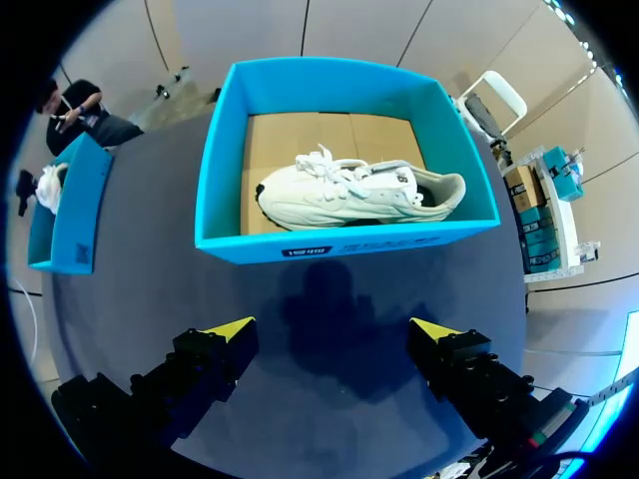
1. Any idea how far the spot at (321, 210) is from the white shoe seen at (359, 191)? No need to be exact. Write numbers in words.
Five centimetres.
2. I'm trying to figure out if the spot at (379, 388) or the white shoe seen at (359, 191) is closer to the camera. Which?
The white shoe seen at (359, 191).
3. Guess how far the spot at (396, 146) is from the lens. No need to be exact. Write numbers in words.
Thirty-eight centimetres.
